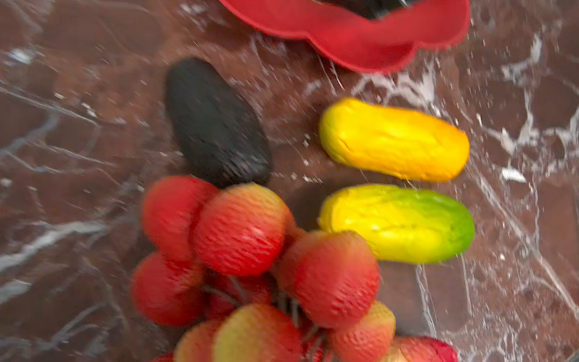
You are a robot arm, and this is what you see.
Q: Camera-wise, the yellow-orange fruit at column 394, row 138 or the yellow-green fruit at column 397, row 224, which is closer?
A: the yellow-green fruit
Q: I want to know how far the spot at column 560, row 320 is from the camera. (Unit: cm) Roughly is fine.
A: ~26 cm
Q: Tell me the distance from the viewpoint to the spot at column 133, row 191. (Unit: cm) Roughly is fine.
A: ~24 cm
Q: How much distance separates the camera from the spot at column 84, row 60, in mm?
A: ~265 mm
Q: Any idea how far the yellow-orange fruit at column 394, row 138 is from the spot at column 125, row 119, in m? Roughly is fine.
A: ~0.18 m
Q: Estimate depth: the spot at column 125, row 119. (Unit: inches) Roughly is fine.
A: ~10 in
